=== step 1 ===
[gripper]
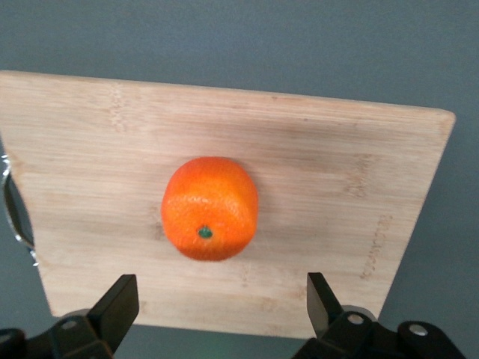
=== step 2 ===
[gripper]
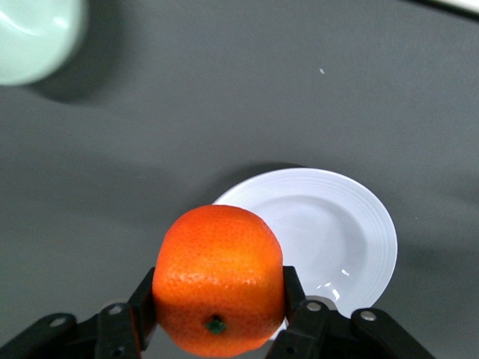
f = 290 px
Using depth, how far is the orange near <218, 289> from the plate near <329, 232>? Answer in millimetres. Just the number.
229

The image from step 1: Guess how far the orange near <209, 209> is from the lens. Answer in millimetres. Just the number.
177

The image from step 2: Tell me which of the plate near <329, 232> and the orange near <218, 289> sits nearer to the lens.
orange

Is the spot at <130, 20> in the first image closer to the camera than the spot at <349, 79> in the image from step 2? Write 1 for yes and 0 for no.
1

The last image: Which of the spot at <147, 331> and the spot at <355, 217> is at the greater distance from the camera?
spot at <355, 217>

